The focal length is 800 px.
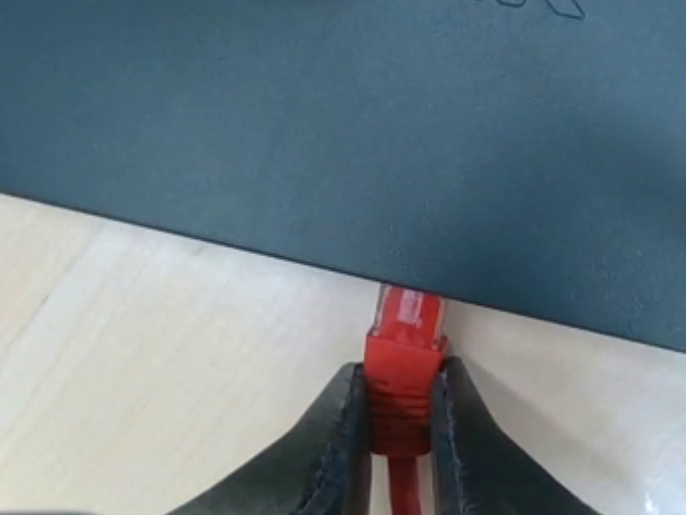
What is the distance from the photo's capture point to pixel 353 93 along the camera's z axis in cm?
12.2

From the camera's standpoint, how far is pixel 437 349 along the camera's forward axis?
0.134 metres

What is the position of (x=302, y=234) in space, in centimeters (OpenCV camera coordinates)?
(-0.6, -0.4, 13.0)

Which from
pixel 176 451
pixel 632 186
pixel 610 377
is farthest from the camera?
pixel 176 451

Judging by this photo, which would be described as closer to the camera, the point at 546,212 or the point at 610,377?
the point at 546,212

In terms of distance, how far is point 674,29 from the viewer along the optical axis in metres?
0.108

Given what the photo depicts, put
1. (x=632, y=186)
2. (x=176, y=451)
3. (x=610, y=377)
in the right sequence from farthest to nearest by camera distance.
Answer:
(x=176, y=451)
(x=610, y=377)
(x=632, y=186)

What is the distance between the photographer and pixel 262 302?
0.155 metres

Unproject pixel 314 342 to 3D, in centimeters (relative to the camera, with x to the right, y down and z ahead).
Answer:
(-0.5, 1.6, 15.3)

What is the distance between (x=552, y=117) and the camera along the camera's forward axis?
0.116 meters

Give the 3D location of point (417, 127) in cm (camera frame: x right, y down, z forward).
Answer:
(1.2, -2.0, 12.2)

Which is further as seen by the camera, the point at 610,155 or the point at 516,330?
the point at 516,330

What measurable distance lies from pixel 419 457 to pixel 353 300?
32 millimetres

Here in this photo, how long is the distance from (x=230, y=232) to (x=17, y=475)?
82 millimetres

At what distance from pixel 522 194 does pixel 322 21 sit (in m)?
0.040

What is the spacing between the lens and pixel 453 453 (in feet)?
0.313

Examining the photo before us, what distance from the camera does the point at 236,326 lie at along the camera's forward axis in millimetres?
157

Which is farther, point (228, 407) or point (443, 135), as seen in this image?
point (228, 407)

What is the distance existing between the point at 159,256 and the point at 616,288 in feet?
0.284

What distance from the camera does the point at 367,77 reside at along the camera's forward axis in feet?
0.398

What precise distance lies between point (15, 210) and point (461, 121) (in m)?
0.094

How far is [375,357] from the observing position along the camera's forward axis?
0.135 metres

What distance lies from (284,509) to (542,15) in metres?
0.077
